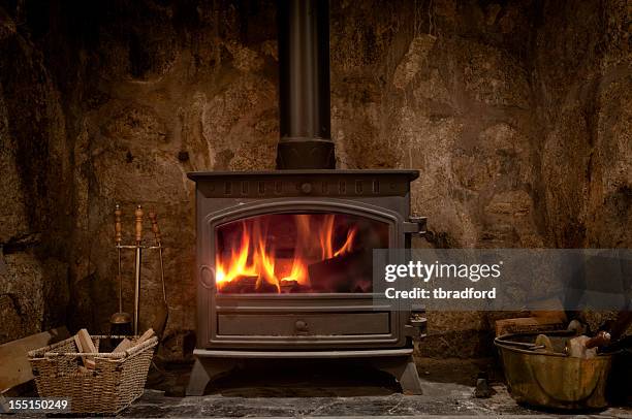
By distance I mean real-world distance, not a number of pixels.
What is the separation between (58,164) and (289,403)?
1492 mm

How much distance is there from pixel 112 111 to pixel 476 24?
5.81 feet

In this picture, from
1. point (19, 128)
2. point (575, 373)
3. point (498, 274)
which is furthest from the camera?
point (498, 274)

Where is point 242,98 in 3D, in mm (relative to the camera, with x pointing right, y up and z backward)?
(-347, 522, -3225)

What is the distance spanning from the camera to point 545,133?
3.20 meters

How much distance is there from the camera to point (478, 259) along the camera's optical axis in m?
3.20

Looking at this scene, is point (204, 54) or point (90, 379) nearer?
point (90, 379)

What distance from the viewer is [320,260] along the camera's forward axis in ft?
8.64

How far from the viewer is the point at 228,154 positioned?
321cm

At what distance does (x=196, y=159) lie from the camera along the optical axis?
3.22m

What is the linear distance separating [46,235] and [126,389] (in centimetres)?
87

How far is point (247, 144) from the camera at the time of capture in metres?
3.21

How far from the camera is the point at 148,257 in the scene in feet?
10.5

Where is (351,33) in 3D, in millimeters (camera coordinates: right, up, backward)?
(168, 832, -3240)

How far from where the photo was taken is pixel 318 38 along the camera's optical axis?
112 inches

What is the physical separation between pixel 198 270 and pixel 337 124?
1058mm

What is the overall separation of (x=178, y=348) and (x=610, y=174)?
6.63ft

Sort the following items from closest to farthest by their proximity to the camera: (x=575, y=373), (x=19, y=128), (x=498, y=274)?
1. (x=575, y=373)
2. (x=19, y=128)
3. (x=498, y=274)

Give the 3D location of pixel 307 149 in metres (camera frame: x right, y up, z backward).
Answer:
(-0.04, 0.24, -2.76)

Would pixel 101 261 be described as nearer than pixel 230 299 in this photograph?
No

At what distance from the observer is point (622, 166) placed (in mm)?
2570

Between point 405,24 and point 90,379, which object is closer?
point 90,379

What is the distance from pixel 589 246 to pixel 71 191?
229 centimetres
